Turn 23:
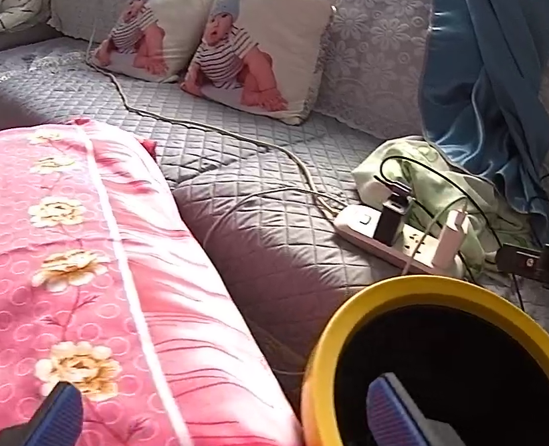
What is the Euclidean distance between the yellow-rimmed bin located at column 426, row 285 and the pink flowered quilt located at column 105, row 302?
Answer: 277 millimetres
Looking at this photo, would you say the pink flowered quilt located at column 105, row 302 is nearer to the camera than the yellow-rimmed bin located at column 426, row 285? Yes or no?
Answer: yes
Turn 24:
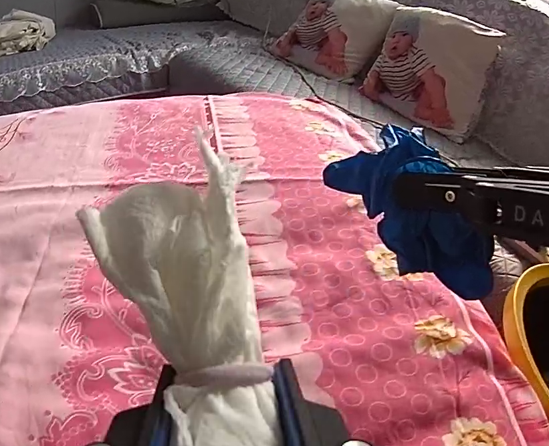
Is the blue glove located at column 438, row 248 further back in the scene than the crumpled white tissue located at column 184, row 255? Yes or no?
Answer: yes
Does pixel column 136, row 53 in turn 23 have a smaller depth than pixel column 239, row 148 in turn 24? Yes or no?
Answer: no
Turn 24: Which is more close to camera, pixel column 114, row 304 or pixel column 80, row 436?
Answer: pixel column 80, row 436
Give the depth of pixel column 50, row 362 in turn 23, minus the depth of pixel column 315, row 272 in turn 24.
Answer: -125 millimetres
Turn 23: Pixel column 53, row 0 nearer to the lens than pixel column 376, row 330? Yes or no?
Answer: no
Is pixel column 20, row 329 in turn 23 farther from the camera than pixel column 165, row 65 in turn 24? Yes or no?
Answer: no
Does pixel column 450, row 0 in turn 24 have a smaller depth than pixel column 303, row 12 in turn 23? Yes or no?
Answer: no
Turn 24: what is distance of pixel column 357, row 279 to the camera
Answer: 326 millimetres
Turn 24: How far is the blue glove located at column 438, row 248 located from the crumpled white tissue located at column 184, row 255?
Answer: 141 millimetres
